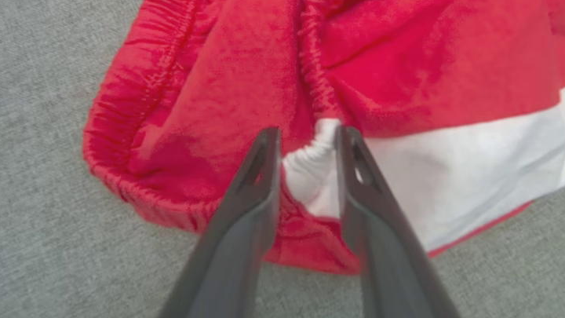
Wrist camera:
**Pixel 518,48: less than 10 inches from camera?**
yes

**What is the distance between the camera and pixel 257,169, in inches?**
around 3.5 inches

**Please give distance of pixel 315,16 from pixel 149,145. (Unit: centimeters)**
around 6.6 centimeters

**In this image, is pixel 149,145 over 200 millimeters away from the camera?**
no

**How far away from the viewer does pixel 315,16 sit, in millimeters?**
around 113 millimeters

